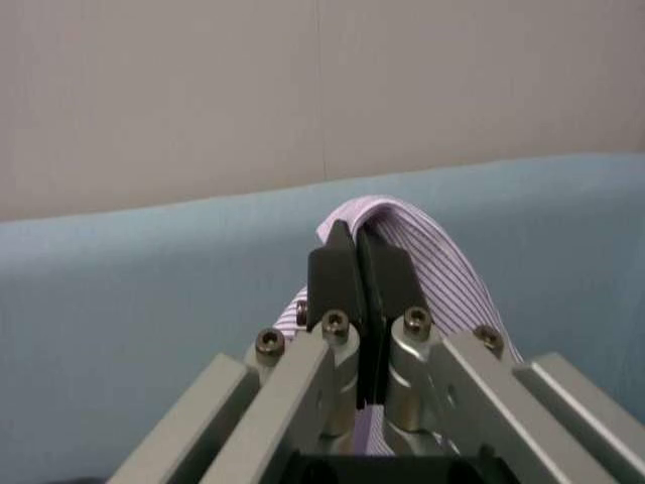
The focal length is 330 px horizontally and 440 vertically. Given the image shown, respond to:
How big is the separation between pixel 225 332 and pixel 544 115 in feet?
2.361

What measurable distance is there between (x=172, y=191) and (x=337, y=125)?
34.8cm

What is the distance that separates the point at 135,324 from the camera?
0.571 metres

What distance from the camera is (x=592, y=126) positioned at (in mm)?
687

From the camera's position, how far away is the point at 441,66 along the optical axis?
2.054ft

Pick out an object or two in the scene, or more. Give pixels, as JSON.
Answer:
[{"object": "lilac striped shirt", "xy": [455, 266]}]

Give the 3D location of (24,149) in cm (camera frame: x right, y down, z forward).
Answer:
(-56.0, -13.4, 61.8)

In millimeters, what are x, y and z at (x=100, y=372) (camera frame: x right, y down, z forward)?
(-405, 179, 600)

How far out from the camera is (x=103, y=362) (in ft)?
1.945

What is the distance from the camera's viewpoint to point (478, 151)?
68.9 cm

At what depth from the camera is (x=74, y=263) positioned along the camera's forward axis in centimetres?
56.0

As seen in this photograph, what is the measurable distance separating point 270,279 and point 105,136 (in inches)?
15.25

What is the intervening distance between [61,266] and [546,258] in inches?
34.25

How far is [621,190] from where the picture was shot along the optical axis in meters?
0.578

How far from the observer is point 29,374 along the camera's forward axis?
0.591 metres
